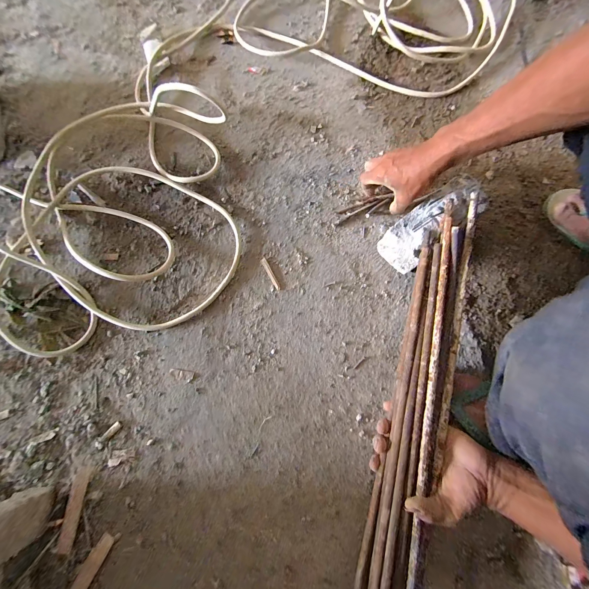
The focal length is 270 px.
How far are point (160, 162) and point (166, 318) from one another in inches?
11.93

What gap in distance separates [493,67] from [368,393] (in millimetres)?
755

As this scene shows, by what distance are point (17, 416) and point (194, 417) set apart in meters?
0.26

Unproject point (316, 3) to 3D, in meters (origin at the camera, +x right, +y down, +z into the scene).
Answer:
(0.051, -0.685, 0.628)

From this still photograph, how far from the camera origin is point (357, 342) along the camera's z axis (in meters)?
0.44

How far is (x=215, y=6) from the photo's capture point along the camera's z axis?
628 mm

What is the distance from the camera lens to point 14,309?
41.8 centimetres

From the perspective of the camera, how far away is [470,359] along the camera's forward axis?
44.5cm

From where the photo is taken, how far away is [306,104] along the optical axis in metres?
0.56

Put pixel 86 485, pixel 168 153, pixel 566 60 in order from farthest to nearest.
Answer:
pixel 168 153, pixel 86 485, pixel 566 60

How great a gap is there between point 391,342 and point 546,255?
13.57 inches

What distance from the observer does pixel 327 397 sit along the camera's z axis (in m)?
0.42

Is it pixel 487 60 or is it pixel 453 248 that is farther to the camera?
pixel 487 60

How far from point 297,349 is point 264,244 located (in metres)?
0.20

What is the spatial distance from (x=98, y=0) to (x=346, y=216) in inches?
30.18

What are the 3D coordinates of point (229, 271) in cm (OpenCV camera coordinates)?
(-11.3, -4.1, 46.6)

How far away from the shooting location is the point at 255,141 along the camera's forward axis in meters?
0.54

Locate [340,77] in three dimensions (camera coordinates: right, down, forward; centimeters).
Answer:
(10.0, -47.4, 58.2)

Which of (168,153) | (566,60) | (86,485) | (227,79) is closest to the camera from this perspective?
(566,60)

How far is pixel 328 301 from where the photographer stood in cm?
46.1

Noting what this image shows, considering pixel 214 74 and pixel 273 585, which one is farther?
pixel 214 74

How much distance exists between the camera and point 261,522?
38.2 cm

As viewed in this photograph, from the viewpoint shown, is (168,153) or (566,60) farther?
(168,153)
